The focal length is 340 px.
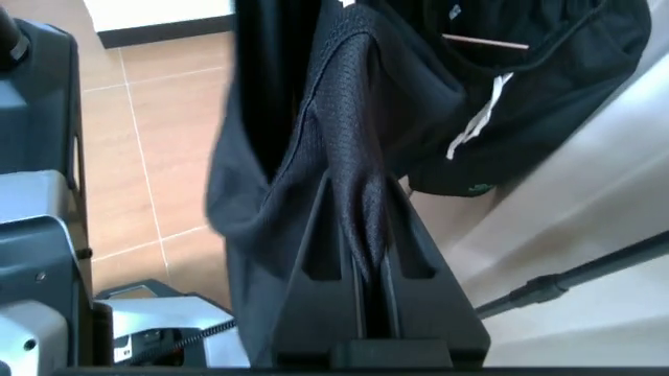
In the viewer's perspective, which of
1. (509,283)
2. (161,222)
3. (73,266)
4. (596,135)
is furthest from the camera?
(161,222)

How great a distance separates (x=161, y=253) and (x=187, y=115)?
57.9 cm

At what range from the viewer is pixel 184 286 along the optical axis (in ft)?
3.52

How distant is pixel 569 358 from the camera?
2.378 feet

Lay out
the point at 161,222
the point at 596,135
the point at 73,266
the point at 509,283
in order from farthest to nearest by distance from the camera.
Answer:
1. the point at 161,222
2. the point at 509,283
3. the point at 596,135
4. the point at 73,266

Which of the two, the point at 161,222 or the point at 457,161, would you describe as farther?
the point at 161,222

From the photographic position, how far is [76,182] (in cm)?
35.0

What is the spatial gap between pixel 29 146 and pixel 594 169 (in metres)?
0.79

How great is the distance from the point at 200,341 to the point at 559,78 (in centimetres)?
94.7

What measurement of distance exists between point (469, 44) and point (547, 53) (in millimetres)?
95

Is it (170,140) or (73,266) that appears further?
(170,140)

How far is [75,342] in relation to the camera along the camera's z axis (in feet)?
0.93

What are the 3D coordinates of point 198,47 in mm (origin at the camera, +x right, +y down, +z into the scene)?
(-632, -656, 1568)

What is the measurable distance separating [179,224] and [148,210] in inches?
4.59

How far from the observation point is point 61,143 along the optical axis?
0.34 metres

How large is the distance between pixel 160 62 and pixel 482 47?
1462 millimetres

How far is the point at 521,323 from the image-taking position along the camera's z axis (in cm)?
84.2

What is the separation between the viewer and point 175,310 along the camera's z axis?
87.8 cm

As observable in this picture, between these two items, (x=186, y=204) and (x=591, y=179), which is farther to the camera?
(x=186, y=204)

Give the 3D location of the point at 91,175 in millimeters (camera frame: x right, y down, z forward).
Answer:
(-855, -42, 1181)

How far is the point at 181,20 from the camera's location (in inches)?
59.34

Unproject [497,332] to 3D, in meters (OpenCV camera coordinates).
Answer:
(0.465, 0.412, 0.951)

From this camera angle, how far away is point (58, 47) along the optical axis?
1.286 feet
